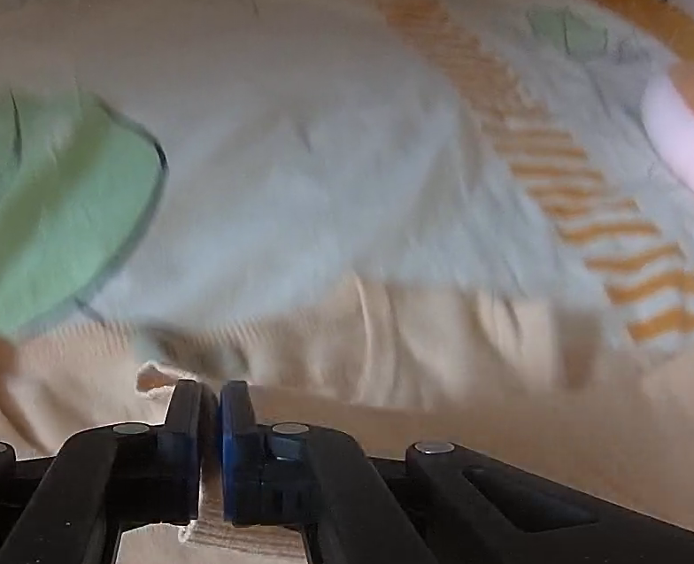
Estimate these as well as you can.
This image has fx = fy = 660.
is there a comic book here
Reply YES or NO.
NO
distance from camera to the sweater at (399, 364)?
About 0.293 m.
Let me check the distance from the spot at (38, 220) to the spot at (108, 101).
0.151 m or so.
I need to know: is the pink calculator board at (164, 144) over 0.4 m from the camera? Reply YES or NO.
This image doesn't seem to have a pink calculator board in it.
